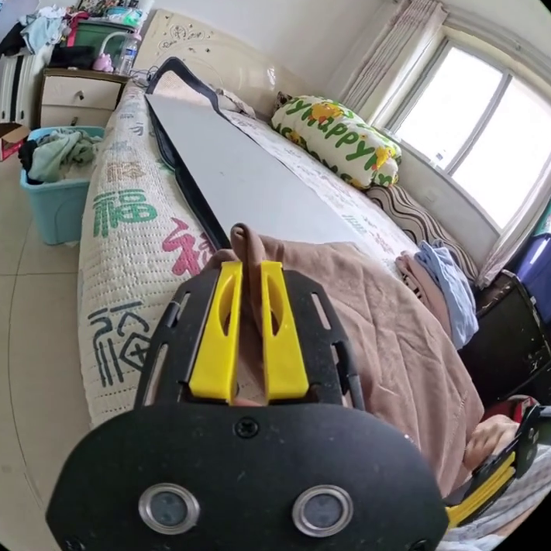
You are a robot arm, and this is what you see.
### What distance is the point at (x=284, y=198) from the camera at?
0.49 metres.

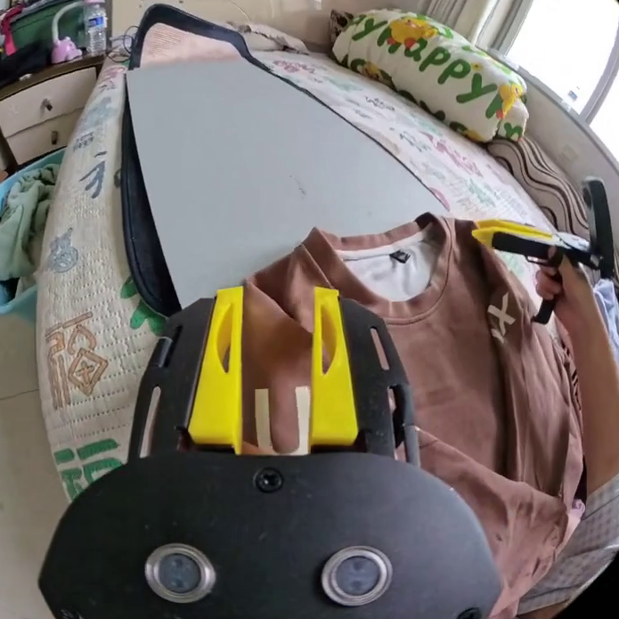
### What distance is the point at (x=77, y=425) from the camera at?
0.15 metres.

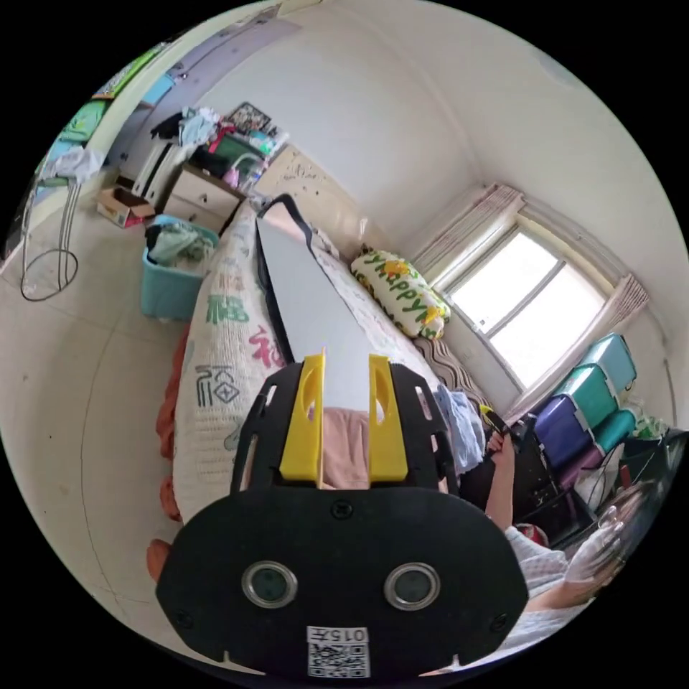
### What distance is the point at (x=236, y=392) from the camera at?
0.32 metres.

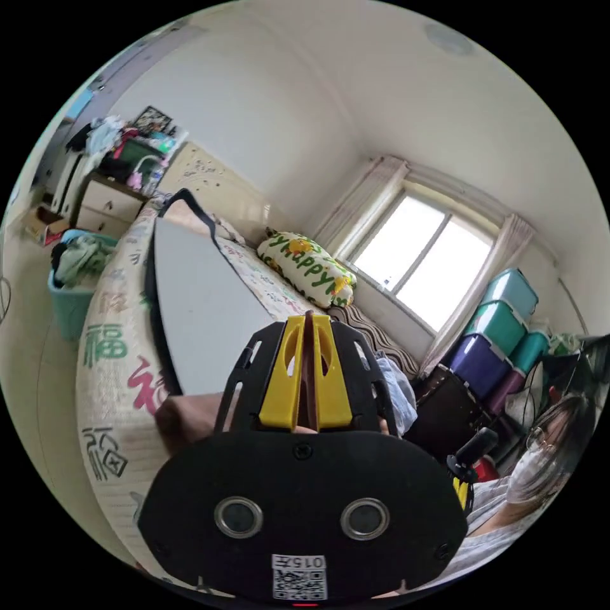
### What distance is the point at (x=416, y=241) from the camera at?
2.26 metres.

